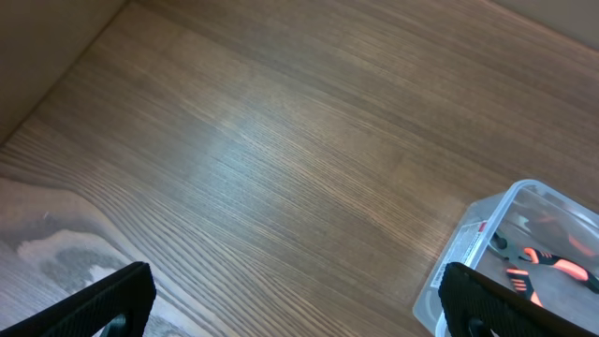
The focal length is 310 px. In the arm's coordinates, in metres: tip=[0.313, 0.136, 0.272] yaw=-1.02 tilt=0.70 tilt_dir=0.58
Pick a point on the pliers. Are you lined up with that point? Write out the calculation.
Pliers: at (515, 254)
Where the gripper would land if lowered vertically: (303, 253)
Offset right in the picture ≈ 0.255 m
Offset up in the picture ≈ 0.001 m
Picture right, in the arm's axes = (cos(yaw), sin(yaw)) = (cos(-1.02), sin(-1.02)) = (0.523, -0.852)
Picture up, in the arm's axes = (-sin(yaw), cos(yaw)) = (0.852, 0.523)
Move = offset right * picture right + offset up * picture up = 0.255 * (0.523, -0.852) + 0.001 * (0.852, 0.523) = (0.134, -0.217) m
New position = tip + move = (0.313, 0.136) + (0.134, -0.217) = (0.447, -0.081) m
Length of the move = sqrt(0.134^2 + (-0.217)^2) = 0.255 m
Lined up (within 0.02 m)? 0.255 >= 0.02, so no
